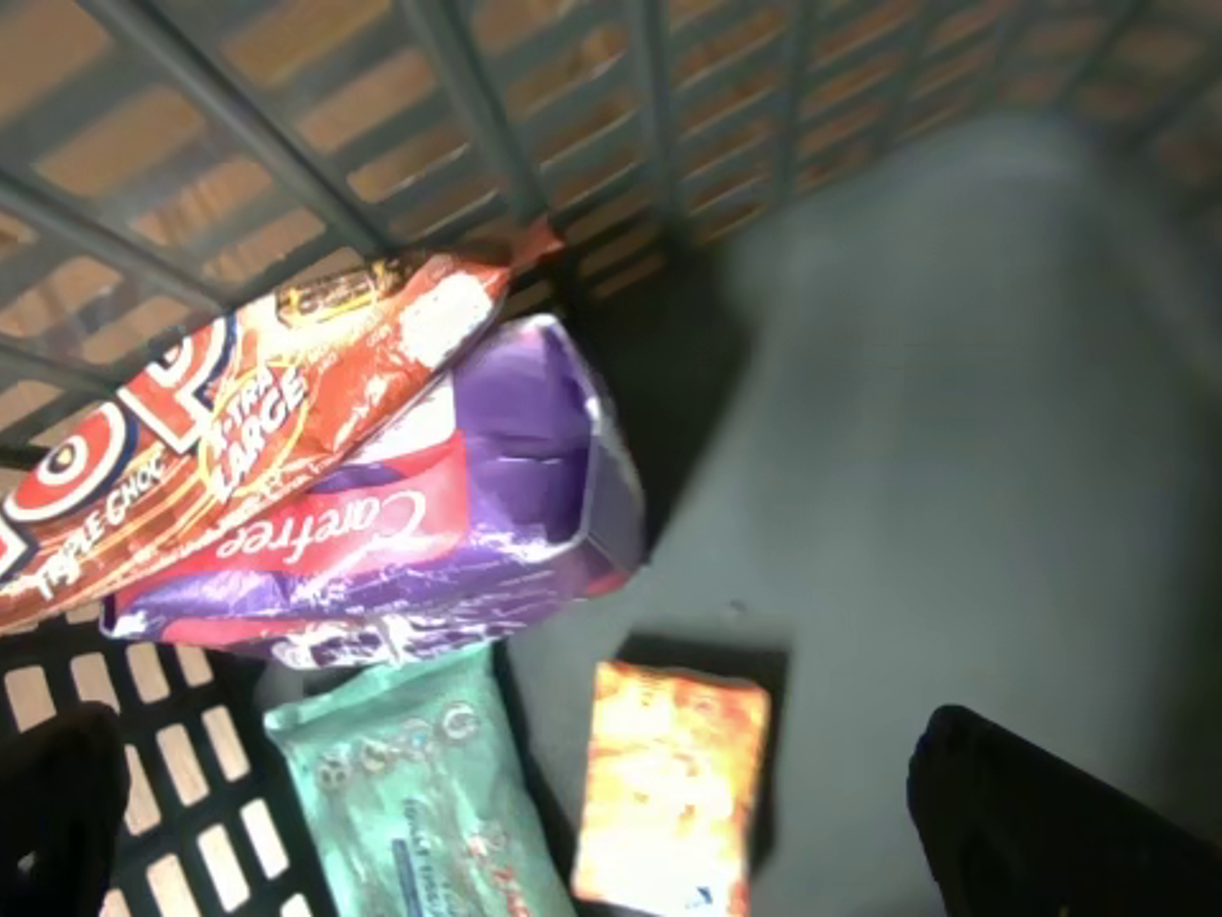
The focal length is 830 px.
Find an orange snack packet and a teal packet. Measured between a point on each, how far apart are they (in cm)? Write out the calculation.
Orange snack packet: pixel (678, 722), depth ≈ 26.0 cm
Teal packet: pixel (395, 742), depth ≈ 28.5 cm
Difference in the image plane ≈ 9.4 cm
Depth difference = 28.5 − 26.0 = 2.5 cm
Distance = √(difference in the image plane² + depth difference²) = √(9.4² + 2.5²) = 9.7 cm
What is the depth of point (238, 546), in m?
0.197
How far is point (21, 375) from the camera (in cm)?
18.1
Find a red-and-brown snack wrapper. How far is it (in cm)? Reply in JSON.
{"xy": [243, 416], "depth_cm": 18.8}
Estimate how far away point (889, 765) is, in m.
0.271
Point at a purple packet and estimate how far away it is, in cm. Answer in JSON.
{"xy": [469, 526], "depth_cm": 18.3}
